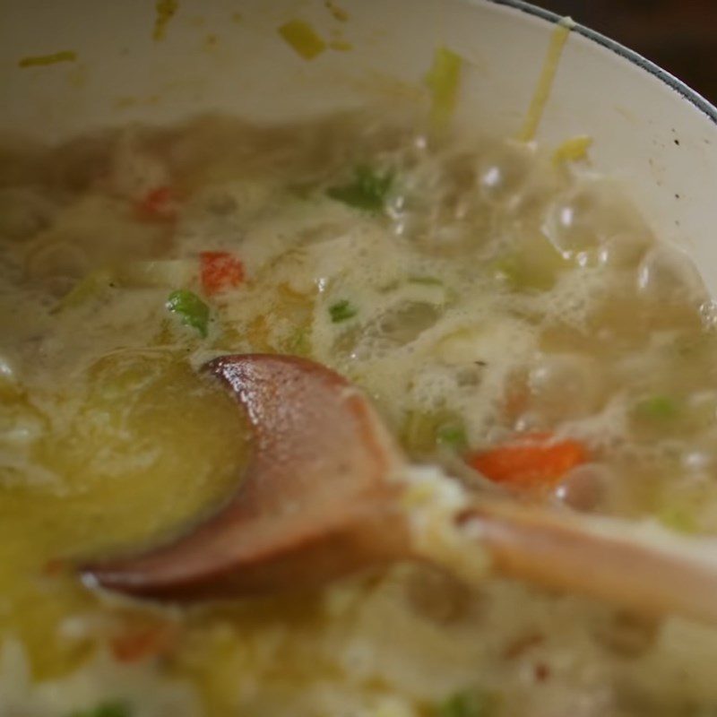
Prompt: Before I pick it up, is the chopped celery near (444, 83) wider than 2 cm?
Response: no

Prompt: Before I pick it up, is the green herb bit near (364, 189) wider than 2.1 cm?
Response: no

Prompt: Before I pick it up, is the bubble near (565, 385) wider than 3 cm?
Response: no

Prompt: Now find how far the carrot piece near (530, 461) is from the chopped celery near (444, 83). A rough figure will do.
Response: They're about 9 cm apart.

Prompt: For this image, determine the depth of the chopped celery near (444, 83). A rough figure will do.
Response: That's 36 cm.

